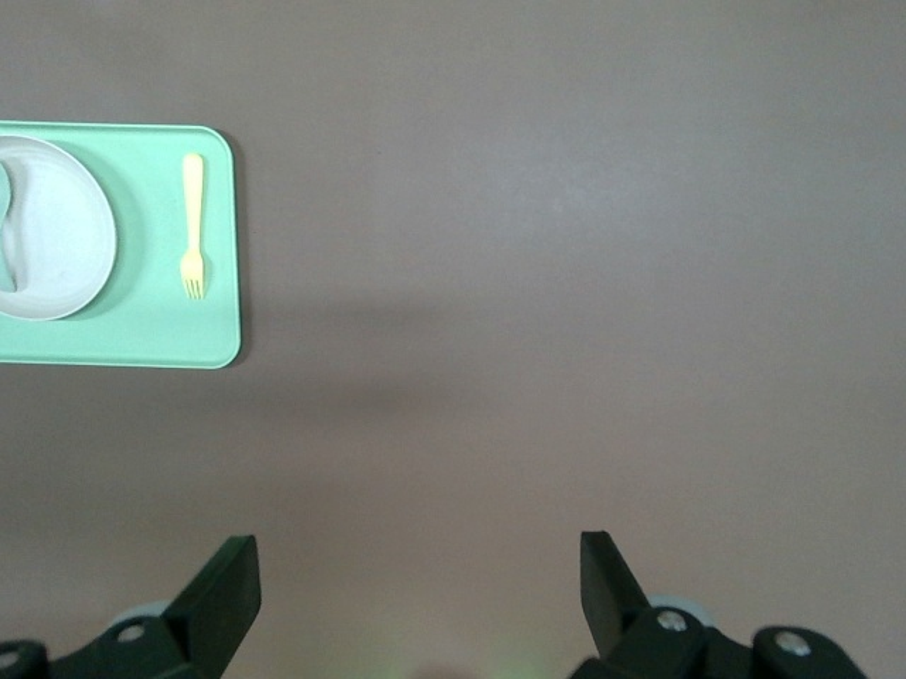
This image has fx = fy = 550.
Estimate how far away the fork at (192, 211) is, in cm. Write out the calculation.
Actual span ≈ 15.8 cm
Edges: (192, 153), (192, 299)
Span in the image = 299 - 153 = 146 px
Distance = focal length * actual span / span in the image = 550 * 15.8 / 146 = 59.5 cm
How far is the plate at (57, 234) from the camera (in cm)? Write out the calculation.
Actual span ≈ 18.7 cm
Edges: (58, 147), (58, 318)
Span in the image = 318 - 147 = 171 px
Distance = focal length * actual span / span in the image = 550 * 18.7 / 171 = 60.1 cm
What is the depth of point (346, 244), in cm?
60.3
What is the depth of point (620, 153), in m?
0.578
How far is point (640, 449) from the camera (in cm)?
63.7
